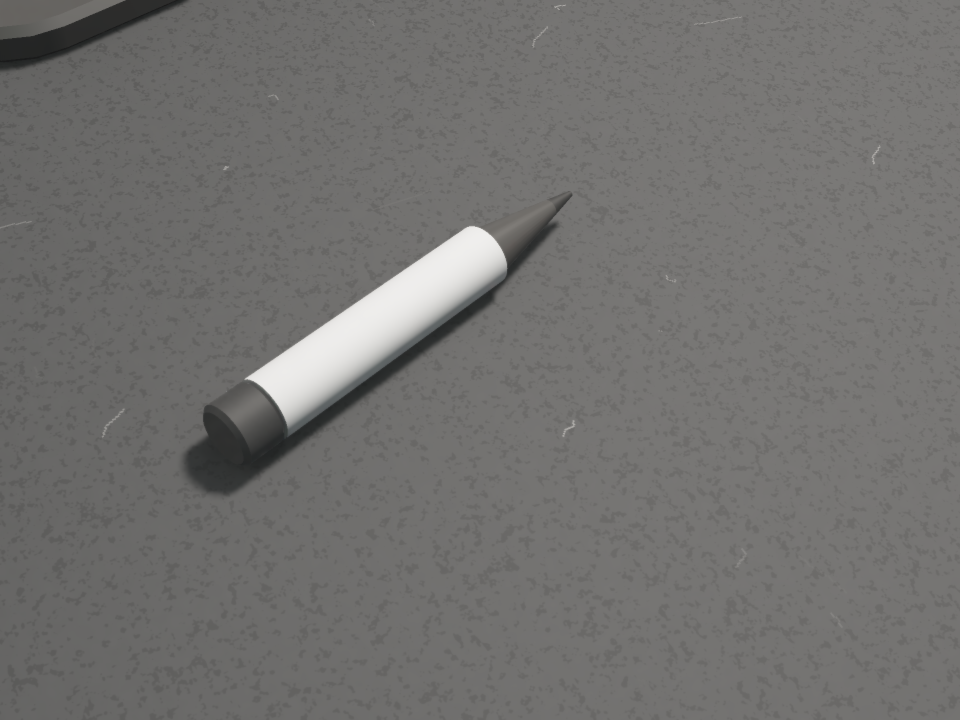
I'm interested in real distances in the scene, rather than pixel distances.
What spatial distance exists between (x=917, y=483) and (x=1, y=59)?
0.743 ft

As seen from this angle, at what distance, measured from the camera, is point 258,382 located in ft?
0.801

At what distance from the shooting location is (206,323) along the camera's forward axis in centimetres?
27.0

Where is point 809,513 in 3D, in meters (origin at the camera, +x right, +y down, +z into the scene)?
(0.063, 0.029, 0.252)

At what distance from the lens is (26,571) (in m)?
0.230

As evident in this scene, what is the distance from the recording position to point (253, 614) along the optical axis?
22.9 cm

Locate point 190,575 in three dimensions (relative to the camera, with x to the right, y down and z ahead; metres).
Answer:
(-0.051, 0.038, 0.233)

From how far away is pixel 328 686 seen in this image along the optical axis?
221 millimetres

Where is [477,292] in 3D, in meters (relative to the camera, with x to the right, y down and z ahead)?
(-0.001, -0.014, 0.272)

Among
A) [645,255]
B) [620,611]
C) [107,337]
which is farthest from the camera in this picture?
[645,255]

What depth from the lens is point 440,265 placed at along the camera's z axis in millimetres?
267

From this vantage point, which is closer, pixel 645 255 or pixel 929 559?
pixel 929 559

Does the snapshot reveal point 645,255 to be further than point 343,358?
Yes

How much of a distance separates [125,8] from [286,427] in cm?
13.6

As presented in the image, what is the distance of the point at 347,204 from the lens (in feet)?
0.968

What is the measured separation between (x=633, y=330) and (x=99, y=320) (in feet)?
0.359

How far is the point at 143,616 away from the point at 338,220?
10.2cm

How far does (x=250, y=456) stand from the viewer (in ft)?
0.791

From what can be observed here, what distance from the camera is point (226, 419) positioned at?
0.783 feet

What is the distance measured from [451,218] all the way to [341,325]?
52 mm

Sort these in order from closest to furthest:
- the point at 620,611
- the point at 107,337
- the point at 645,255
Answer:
1. the point at 620,611
2. the point at 107,337
3. the point at 645,255

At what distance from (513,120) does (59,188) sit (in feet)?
0.347
